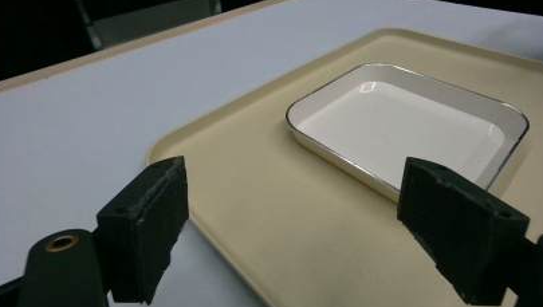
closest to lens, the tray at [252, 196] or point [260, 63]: the tray at [252, 196]
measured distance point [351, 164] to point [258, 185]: 7.0 centimeters
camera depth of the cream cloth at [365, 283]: cream cloth not found
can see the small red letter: no
